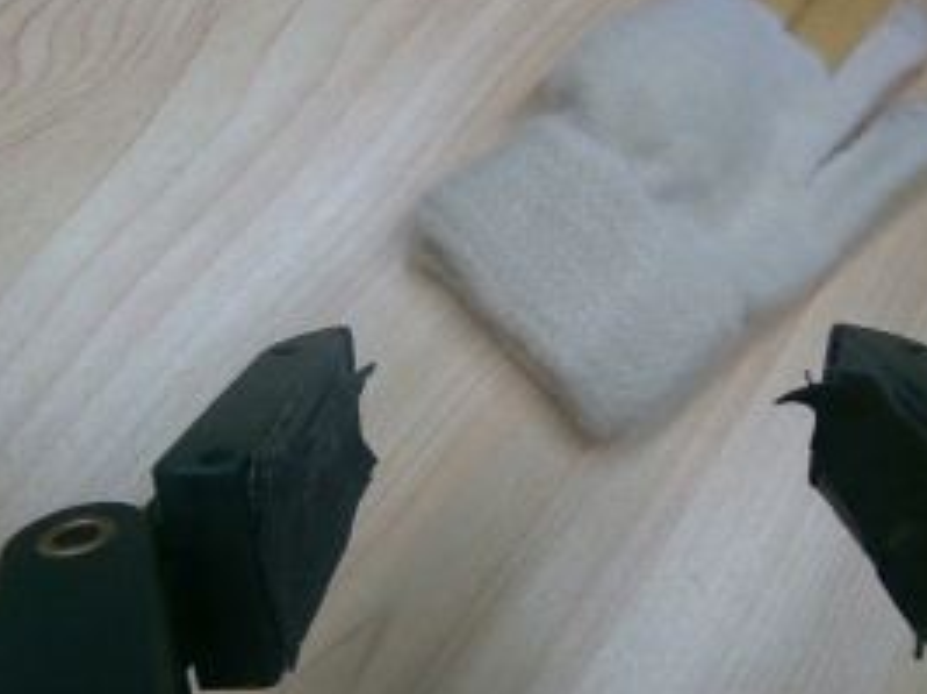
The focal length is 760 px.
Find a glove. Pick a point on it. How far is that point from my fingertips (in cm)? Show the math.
Where the fingertips would meet: at (573, 361), depth ≈ 10.8 cm
Glove: at (670, 204), depth ≈ 19.1 cm
Ahead = object depth - fingertip depth = 19.1 - 10.8 = 8.3 cm
Right of the fingertips ≈ 2.8 cm
Down from the fingertips ≈ -4.3 cm
Straight-line distance = √(ahead² + right² + down²) = √(8.3² + 2.8² + (-4.3)²) = 9.8 cm
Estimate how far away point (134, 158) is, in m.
0.182
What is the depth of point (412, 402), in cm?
17.6
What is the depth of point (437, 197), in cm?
17.9
